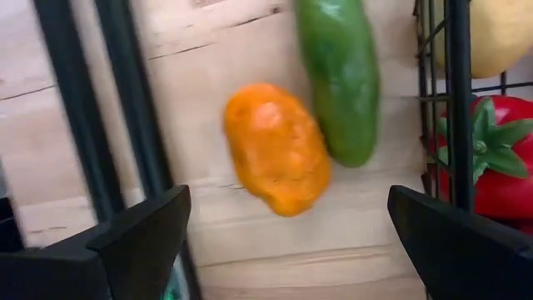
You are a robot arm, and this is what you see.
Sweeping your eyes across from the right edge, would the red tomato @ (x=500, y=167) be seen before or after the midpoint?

before

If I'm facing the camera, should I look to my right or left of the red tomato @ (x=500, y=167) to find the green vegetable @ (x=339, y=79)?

right

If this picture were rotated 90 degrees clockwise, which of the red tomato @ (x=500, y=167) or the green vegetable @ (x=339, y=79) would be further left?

the red tomato

